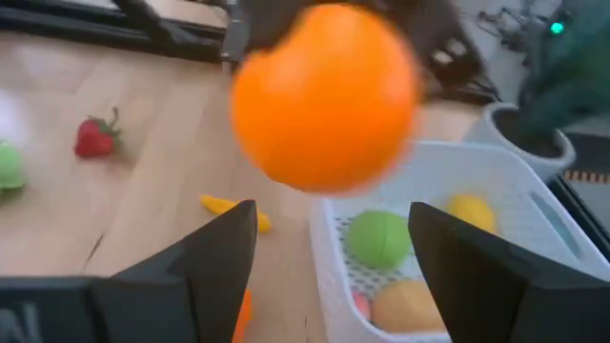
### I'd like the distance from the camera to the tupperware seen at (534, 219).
Roughly 10.5 in.

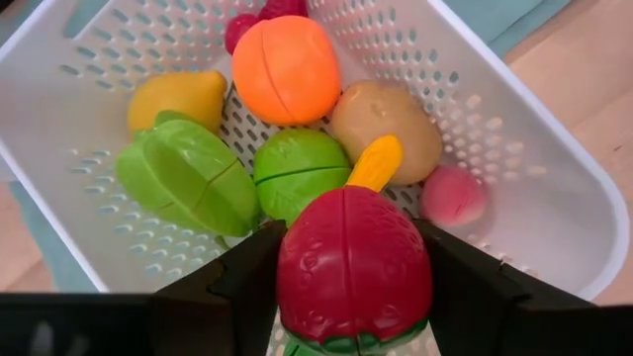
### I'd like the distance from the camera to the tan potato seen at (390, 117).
Roughly 5.6 in.

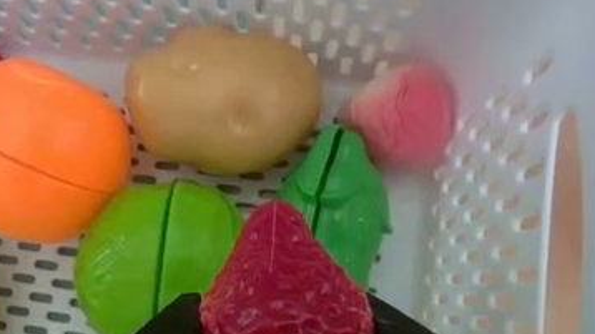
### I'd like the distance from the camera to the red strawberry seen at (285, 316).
Roughly 3.1 in.

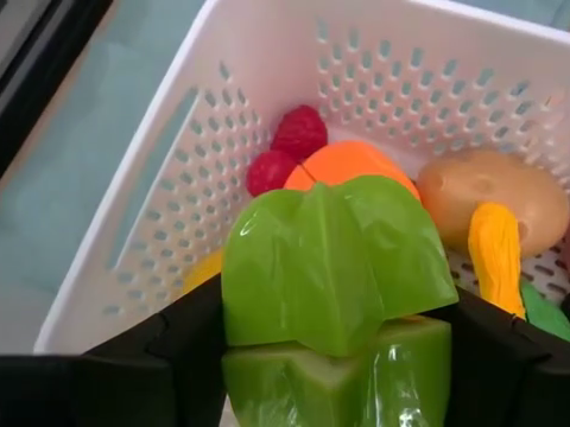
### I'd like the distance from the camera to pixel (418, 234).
Roughly 3.0 in.

